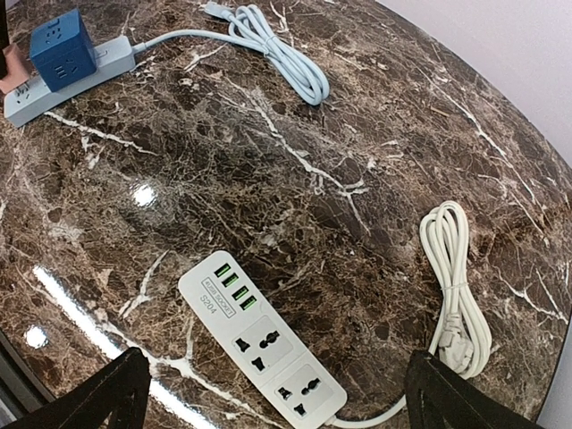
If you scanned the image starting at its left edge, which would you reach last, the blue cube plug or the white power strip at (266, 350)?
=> the white power strip
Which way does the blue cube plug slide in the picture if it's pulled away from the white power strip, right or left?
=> left
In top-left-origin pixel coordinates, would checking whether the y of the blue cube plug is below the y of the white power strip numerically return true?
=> yes
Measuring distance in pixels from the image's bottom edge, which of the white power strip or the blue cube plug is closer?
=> the white power strip
